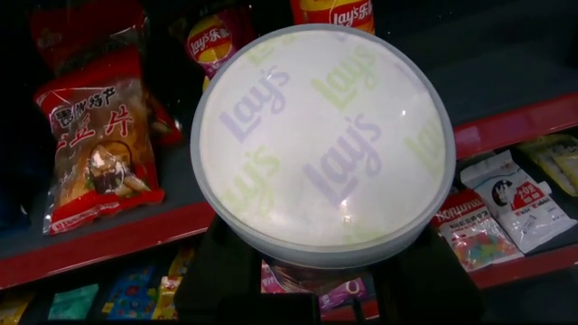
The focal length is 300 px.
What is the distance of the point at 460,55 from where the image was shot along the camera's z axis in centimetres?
46.4

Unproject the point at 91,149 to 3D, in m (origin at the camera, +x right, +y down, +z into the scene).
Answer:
(-0.286, -0.027, 0.418)

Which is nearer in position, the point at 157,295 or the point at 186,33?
the point at 186,33

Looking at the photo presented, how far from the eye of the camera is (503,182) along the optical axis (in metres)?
0.684

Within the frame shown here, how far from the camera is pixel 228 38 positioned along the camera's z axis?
18.41 inches

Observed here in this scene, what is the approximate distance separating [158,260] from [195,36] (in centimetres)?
65.2

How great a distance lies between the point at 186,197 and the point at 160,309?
0.522m

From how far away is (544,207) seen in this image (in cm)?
64.0

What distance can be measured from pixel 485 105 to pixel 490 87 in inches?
1.77

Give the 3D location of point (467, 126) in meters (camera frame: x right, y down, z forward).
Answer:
(0.208, -0.049, 0.342)

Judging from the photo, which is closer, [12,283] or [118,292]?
[12,283]

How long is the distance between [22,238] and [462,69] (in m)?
0.702

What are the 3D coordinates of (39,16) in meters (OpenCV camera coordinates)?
(-0.427, -0.259, 0.493)

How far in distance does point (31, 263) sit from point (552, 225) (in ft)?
3.105

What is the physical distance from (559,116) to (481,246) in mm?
382

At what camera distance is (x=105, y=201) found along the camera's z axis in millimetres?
409

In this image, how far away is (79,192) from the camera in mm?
413

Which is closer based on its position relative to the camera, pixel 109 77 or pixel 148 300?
pixel 109 77

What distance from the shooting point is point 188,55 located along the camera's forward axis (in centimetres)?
48.5

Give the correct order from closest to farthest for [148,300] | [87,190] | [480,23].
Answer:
1. [87,190]
2. [480,23]
3. [148,300]

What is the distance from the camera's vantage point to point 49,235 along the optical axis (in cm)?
41.9

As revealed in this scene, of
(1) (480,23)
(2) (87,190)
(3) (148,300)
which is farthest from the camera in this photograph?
(3) (148,300)

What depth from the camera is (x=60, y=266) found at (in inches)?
16.06
